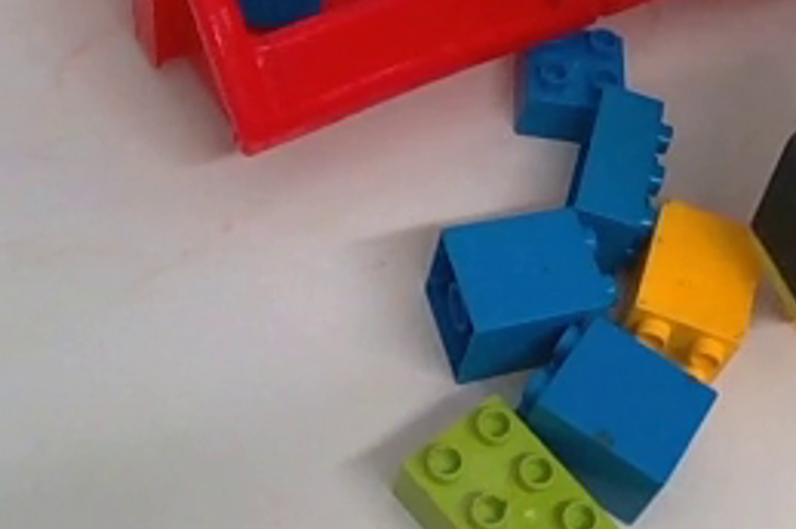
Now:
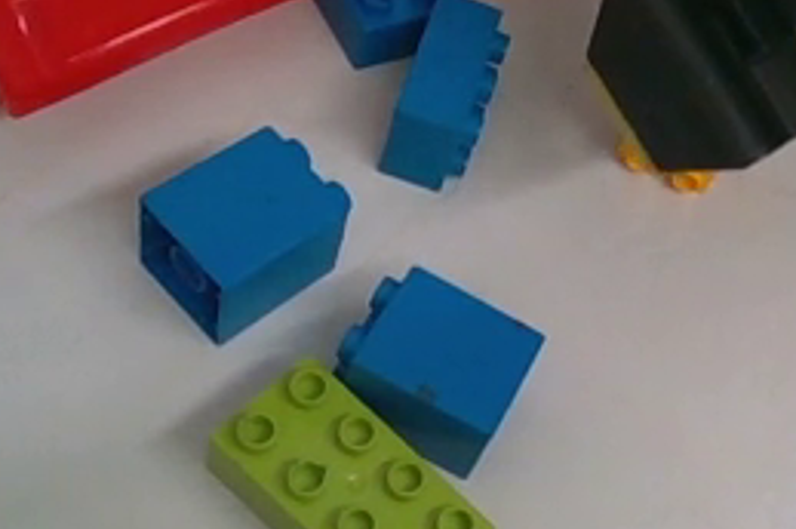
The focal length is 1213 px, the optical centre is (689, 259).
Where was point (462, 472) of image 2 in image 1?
[630, 518]
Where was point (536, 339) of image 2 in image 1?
[709, 396]
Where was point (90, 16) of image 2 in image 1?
[321, 67]
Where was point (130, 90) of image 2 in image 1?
[343, 136]
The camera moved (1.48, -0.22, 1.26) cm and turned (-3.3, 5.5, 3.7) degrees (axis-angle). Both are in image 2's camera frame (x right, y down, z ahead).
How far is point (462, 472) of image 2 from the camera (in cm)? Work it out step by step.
In image 1: (630, 518)
Lens distortion: small
With the camera's turn undone = (630, 518) rotated by (3.3, -5.5, -3.7) degrees = (528, 455)
Parallax in x = 528 - 462 = 66 px
Pixels from centre = 528 - 689 = -161 px
Depth = (focal length · move right - pixels from centre · move ahead) / parallax = (1213 · 1.48 - (-161) · 1.26) / 66 = (1795.24 - (-202.86)) / 66 = 1998.1 / 66 = 30.3 cm
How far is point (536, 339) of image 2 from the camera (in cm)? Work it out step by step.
In image 1: (709, 396)
Lens distortion: small
With the camera's turn undone = (709, 396) rotated by (3.3, -5.5, -3.7) degrees = (599, 328)
Parallax in x = 599 - 536 = 63 px
Pixels from centre = 599 - 689 = -90 px
Depth = (focal length · move right - pixels from centre · move ahead) / parallax = (1213 · 1.48 - (-90) · 1.26) / 63 = (1795.24 - (-113.4)) / 63 = 1908.64 / 63 = 30.3 cm
